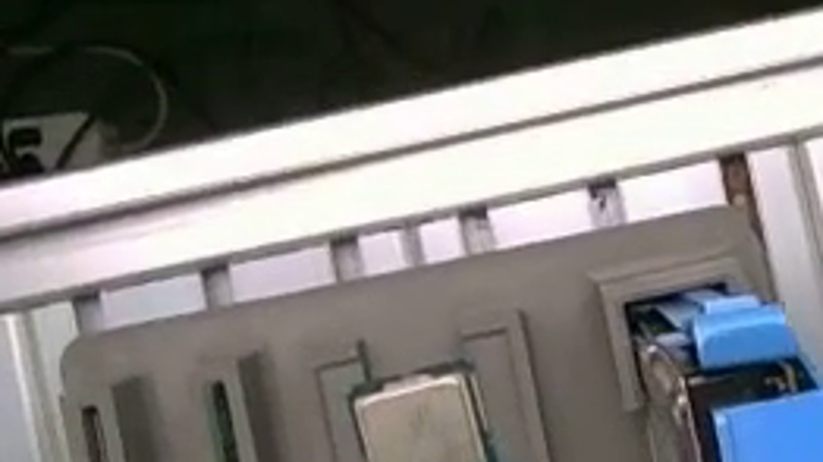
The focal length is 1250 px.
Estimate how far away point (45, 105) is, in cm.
121.0
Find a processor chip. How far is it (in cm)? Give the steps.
Pixel: (419, 419)
Edge pixels: (366, 452), (482, 423)
Span in the image = √((482 - 366)² + (452 - 423)²) = 120 px
True span ≈ 3.4 cm
Distance from the camera = focal length × true span / span in the image = 1250 × 3.4 / 120 = 35.4 cm
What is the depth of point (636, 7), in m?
1.210
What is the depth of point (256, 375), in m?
0.353
